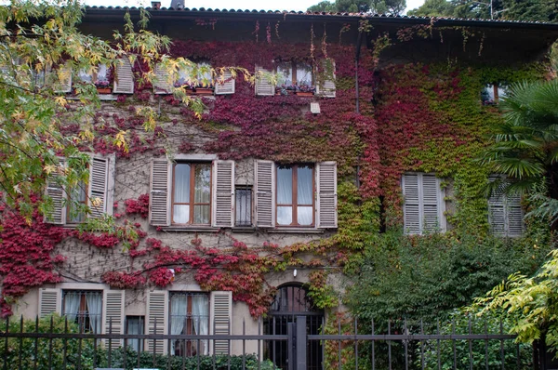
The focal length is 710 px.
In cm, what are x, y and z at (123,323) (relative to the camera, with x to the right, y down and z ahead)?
(-346, 309, 1568)

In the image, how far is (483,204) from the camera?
17.0 metres

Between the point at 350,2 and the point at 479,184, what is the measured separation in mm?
14786

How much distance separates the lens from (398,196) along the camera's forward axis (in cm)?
1697

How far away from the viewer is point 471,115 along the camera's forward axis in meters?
17.6

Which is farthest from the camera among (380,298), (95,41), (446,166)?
(446,166)

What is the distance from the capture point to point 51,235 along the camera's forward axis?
15.8 metres

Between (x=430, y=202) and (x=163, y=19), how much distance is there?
25.5ft

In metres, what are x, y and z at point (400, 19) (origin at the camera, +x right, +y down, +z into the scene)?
(2.88, -3.91, 16.72)

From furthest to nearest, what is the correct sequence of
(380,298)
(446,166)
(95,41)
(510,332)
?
(446,166) → (380,298) → (95,41) → (510,332)

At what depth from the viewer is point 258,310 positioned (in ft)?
51.5

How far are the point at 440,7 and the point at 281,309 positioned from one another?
54.9 feet

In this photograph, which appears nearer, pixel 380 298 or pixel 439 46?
pixel 380 298

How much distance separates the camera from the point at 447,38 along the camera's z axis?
58.5 ft

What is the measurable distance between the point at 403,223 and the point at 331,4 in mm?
15818

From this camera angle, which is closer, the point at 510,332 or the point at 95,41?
the point at 510,332

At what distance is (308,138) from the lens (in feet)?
54.7

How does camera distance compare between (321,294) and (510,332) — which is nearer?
(510,332)

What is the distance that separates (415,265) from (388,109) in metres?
4.76

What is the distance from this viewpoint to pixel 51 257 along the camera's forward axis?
51.8 feet

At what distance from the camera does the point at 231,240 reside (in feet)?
53.1

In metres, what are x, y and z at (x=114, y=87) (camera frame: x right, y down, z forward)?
(-3.90, -2.31, 16.77)

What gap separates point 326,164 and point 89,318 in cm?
640
